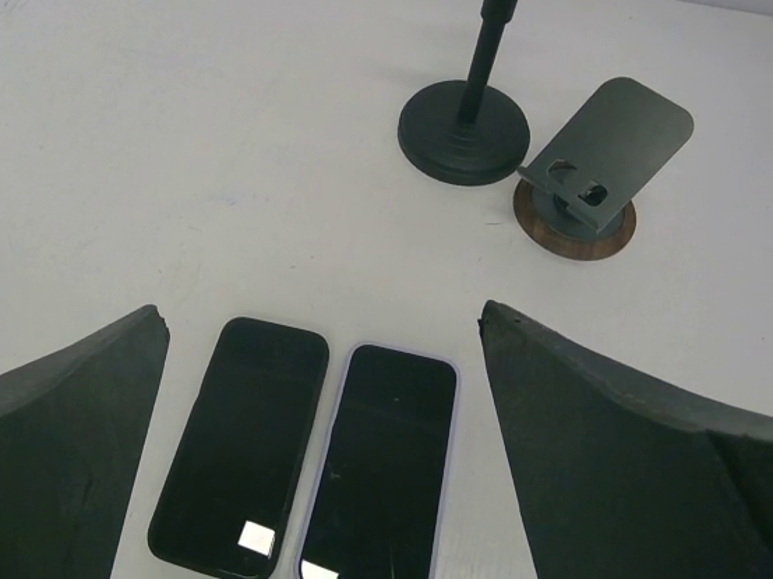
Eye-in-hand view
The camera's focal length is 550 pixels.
[request] left or right: the pale-rimmed phone near (x=380, y=459) position relative to gripper in the image?
[reply] right
[request] For the pale-rimmed phone near (x=380, y=459) to end up at the black phone near (x=240, y=441), does it shift right or left?
[reply] left
[request] Is it true that advancing the gripper 2.3 centimeters would make its fingertips undershoot the black phone near (x=240, y=441)?
[reply] yes
